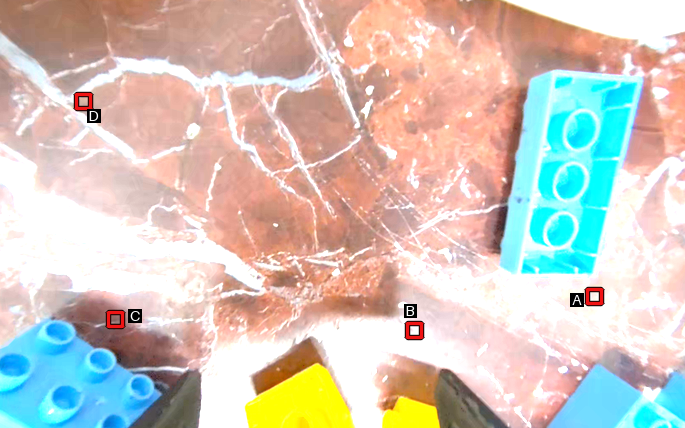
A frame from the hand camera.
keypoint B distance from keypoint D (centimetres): 14.1
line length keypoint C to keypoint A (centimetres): 19.5
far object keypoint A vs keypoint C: keypoint A
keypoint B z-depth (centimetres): 11.9
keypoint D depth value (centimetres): 8.3
